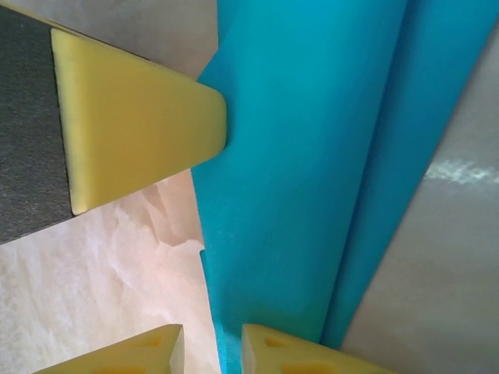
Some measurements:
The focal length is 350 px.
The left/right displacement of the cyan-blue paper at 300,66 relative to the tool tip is 1.8 centimeters to the right.
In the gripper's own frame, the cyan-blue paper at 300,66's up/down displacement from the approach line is 6.7 centimeters up.
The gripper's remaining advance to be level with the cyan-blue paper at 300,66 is 1.3 centimeters.
